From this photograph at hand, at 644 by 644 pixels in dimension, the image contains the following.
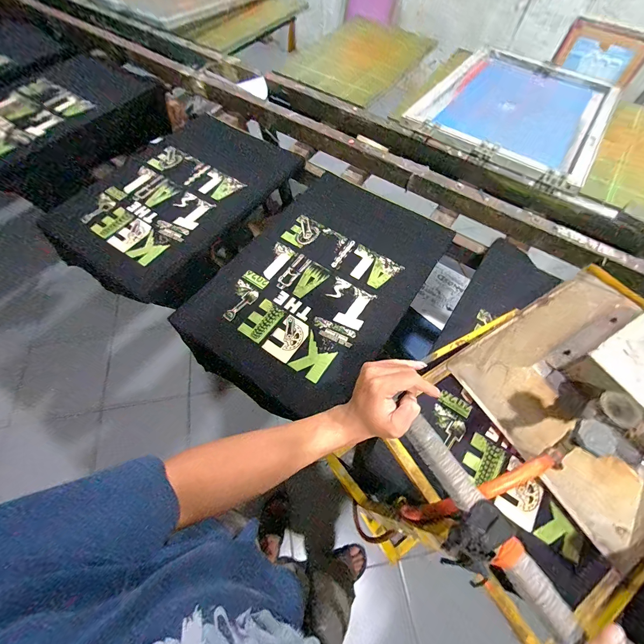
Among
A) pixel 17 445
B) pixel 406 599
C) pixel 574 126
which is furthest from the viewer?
pixel 17 445

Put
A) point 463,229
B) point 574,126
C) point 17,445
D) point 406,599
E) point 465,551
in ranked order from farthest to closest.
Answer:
1. point 17,445
2. point 406,599
3. point 574,126
4. point 463,229
5. point 465,551

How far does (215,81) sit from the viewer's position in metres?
0.976

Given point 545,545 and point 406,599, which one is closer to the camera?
point 545,545

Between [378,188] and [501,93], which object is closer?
[378,188]

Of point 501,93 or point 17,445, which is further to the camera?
point 17,445

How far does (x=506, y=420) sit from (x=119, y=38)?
229.7 centimetres

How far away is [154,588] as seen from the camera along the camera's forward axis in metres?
0.307

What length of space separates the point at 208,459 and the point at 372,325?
404 millimetres

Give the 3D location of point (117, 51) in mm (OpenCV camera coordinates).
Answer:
(-707, -933, 1068)

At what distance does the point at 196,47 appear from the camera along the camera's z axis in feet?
4.096

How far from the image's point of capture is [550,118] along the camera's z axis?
103.3 cm

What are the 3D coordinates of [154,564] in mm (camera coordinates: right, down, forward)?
(-170, 245, 314)

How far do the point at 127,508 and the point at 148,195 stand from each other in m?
0.789

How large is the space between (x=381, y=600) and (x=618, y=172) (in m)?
1.641

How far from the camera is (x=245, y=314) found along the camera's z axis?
661mm

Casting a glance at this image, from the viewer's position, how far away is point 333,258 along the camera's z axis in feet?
2.414

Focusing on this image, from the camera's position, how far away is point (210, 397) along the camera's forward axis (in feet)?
4.876

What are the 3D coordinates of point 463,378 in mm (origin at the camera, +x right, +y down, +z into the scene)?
(254, 102, 554)

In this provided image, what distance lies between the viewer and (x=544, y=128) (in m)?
1.041

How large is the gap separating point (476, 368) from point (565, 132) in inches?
39.38

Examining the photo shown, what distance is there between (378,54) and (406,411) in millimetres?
1436

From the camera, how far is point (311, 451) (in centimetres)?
38.9
